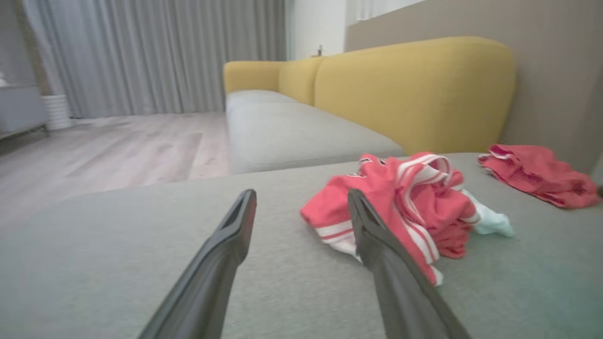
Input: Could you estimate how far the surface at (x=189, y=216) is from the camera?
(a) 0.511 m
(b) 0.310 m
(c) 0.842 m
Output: b
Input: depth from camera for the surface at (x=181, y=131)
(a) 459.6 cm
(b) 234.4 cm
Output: b
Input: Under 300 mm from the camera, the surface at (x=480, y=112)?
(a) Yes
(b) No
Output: b
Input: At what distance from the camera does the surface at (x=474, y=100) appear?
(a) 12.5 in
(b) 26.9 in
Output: b
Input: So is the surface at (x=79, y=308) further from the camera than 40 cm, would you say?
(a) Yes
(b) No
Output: b
